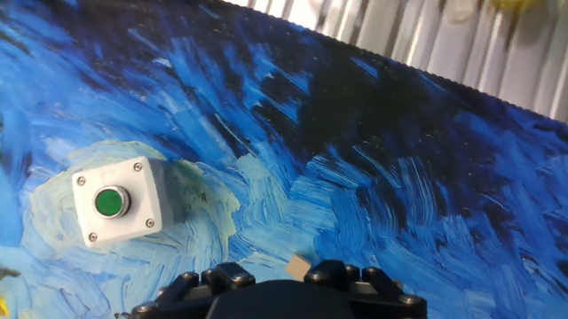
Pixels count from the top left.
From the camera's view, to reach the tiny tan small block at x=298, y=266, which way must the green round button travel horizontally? Right
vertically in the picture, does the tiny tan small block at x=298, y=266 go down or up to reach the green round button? Up
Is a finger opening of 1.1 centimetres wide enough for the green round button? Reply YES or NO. NO
